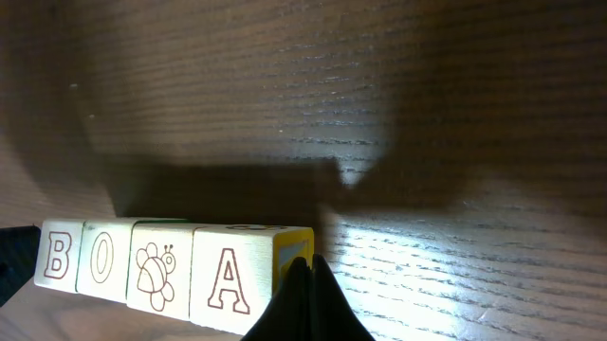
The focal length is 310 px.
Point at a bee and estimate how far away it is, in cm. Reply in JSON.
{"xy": [156, 266], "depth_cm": 10.6}
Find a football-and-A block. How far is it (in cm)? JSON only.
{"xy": [196, 273], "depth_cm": 9.8}
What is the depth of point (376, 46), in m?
0.092
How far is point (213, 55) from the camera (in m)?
0.115
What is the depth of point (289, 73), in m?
0.105
